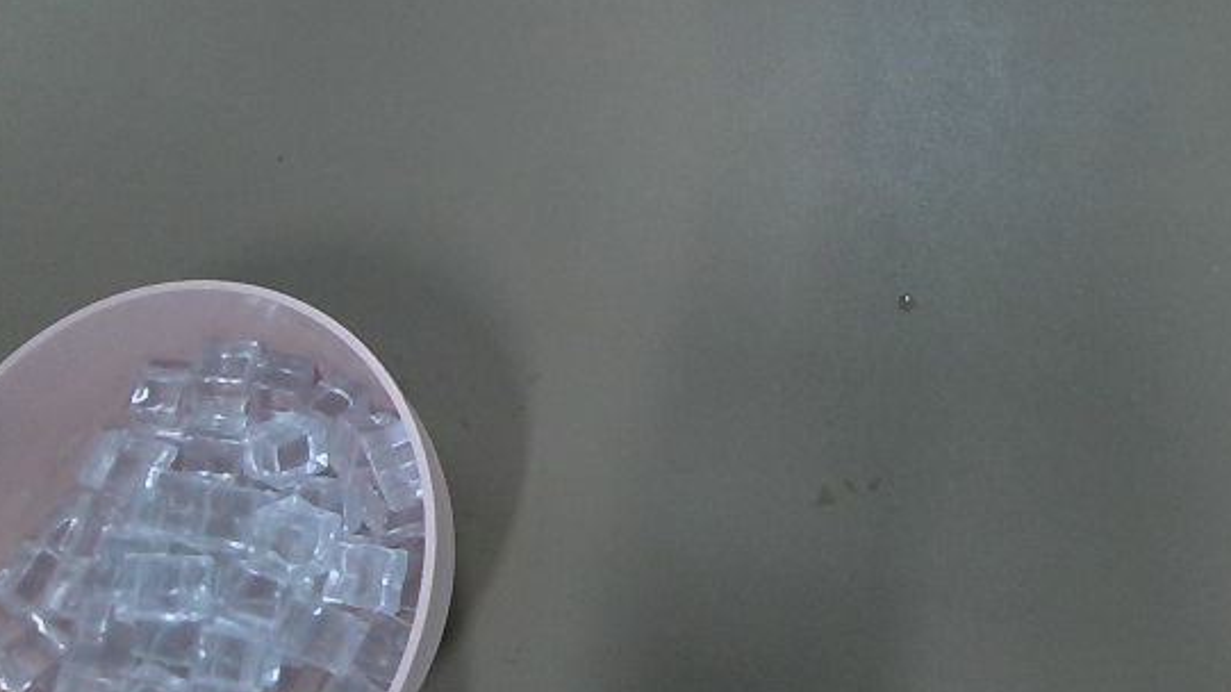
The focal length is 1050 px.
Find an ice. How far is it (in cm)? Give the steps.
Pixel: (365, 572)
Edges: (331, 568), (400, 583)
Apparent size = √((400 - 331)² + (583 - 568)²) = 71 px
Actual size ≈ 2.6 cm
Distance from the camera = focal length · actual size / apparent size = 1050 · 2.6 / 71 = 38.5 cm
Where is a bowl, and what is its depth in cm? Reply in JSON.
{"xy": [62, 385], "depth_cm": 40.0}
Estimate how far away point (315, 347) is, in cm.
40.0
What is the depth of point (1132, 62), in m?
0.466
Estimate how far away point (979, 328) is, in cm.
43.7
